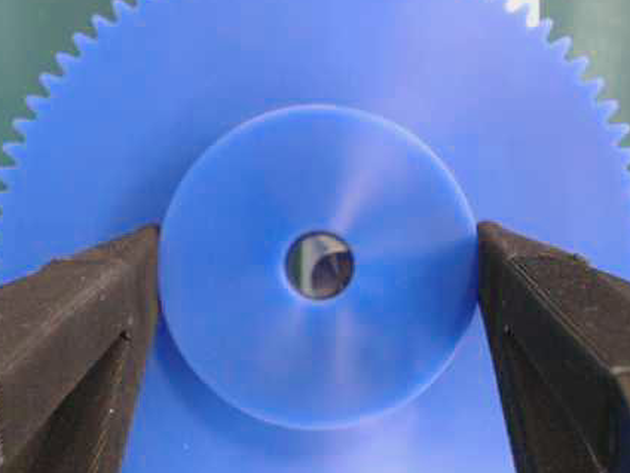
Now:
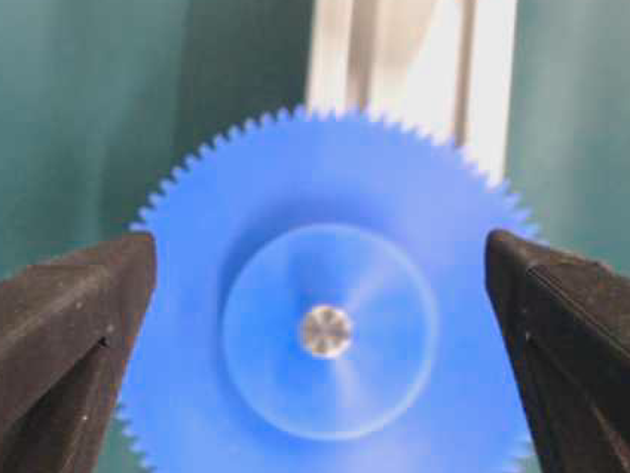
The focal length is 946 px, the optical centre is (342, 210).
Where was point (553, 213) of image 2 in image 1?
[621, 99]
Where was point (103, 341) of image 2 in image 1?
on the gripper
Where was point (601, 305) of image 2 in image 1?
on the gripper
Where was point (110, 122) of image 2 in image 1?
hidden
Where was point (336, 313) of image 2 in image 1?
moved
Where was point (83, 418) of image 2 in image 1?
on the gripper
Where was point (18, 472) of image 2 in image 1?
on the gripper
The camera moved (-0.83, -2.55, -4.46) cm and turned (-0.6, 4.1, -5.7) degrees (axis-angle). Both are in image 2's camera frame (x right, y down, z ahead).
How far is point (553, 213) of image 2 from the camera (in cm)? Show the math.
Match in image 1: (621, 99)
Lens distortion: small
Corrected for the turn = (621, 99) rotated by (0.6, -4.1, 5.7) degrees = (559, 116)
Disparity in y = 116 - 213 = -97 px
Pixels from centre = 116 - 210 = -94 px
Depth = (focal length * move down - pixels from centre * move ahead) / disparity = (946 * (-2.55) - (-94) * (-4.46)) / (-97) = (-2412.3 - 419.24) / (-97) = -2831.54 / (-97) = 29.2 cm
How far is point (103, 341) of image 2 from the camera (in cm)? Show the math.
Match in image 1: it moves with the camera, so can't triangulate
Estimated depth ~ 14.6 cm
